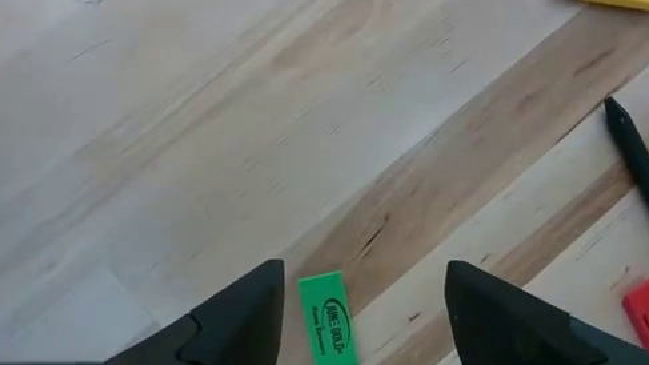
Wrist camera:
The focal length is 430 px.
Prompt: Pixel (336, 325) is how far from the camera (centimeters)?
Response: ~18.7 centimeters

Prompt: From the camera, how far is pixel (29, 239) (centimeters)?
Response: ~17.7 centimeters

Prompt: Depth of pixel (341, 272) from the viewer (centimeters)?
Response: ~19.2 centimeters

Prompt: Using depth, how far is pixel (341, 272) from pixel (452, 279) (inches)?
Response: ~3.8 inches

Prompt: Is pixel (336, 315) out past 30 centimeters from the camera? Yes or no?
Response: No

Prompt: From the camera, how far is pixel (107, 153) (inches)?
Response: ~7.2 inches

